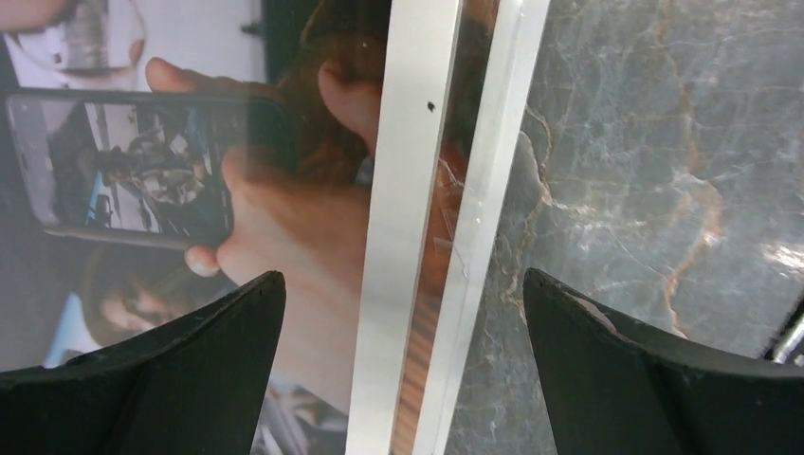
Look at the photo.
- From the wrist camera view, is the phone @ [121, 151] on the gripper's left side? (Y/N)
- Y
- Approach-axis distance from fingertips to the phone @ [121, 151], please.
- About 6.2 cm along the axis.
